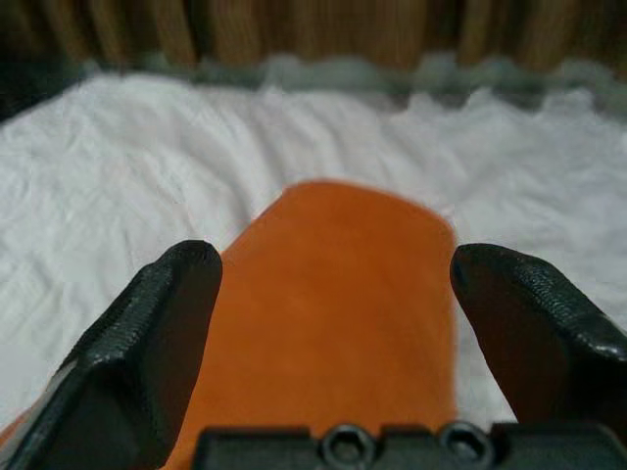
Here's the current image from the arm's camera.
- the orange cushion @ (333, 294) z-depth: 271 millimeters.
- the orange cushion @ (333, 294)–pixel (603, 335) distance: 214 millimeters.
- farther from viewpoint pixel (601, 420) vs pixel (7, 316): Pixel (7, 316).
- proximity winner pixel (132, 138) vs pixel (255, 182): Pixel (255, 182).
